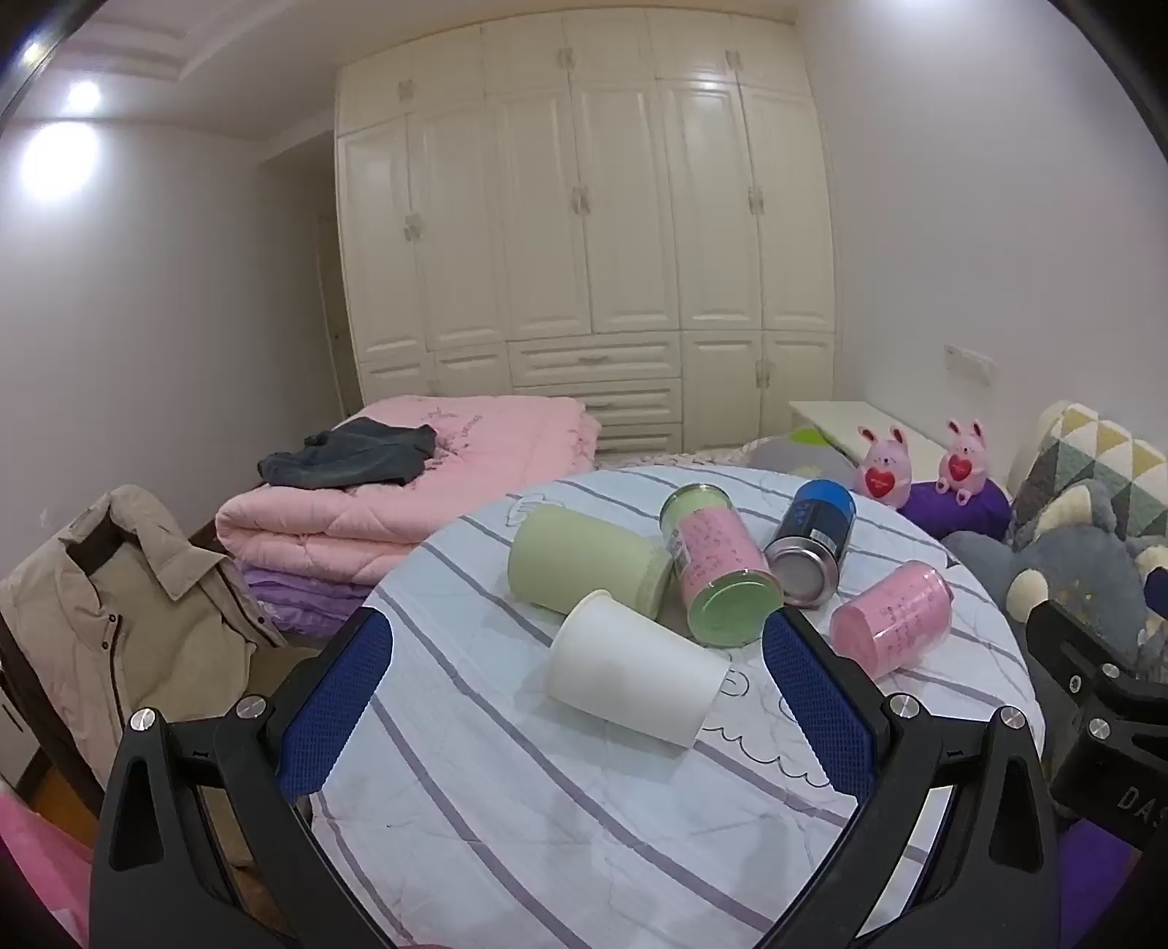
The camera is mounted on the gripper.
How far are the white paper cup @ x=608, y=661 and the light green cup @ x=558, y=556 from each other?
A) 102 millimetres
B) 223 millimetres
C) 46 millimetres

A

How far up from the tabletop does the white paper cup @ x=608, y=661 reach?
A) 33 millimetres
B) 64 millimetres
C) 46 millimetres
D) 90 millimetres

B

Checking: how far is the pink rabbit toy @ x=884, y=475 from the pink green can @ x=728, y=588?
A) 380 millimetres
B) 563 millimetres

B

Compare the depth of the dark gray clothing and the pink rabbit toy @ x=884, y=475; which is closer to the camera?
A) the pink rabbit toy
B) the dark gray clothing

A

